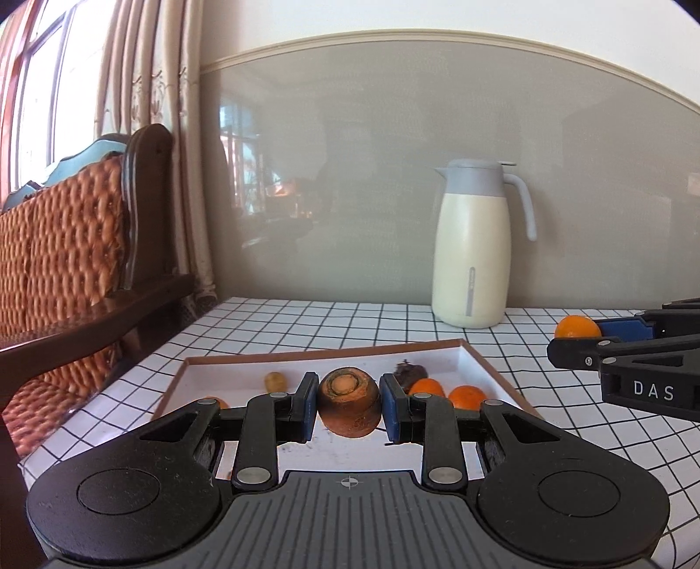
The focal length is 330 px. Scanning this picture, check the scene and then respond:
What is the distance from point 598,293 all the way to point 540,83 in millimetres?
467

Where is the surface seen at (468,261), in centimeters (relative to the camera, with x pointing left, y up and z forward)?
(-18.4, 6.1, 47.7)

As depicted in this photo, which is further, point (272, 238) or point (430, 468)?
point (272, 238)

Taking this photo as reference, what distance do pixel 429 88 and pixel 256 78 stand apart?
36.4 cm

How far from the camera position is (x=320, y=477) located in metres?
0.060

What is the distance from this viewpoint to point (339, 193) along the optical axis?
24.50 inches

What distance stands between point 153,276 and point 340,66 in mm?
572

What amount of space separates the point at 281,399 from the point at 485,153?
0.614 m

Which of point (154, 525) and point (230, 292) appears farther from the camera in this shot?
point (230, 292)

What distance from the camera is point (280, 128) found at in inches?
23.51

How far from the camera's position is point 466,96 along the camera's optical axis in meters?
0.512

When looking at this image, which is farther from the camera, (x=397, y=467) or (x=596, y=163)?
(x=596, y=163)

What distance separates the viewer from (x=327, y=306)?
2.059 ft

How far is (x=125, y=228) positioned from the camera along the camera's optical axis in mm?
520

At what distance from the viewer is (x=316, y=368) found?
361mm

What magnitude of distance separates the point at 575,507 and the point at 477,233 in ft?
1.548

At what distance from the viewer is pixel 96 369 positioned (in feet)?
1.728

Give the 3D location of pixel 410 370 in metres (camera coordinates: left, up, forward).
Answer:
(-0.067, -0.074, 0.345)

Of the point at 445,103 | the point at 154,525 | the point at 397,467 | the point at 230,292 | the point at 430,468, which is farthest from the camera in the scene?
the point at 230,292

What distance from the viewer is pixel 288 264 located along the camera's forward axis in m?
0.686

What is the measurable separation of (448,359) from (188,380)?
305mm

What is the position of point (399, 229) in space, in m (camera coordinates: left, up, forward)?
(-0.098, 0.142, 0.622)

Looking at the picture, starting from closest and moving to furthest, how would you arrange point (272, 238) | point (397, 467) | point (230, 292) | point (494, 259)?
1. point (397, 467)
2. point (494, 259)
3. point (272, 238)
4. point (230, 292)
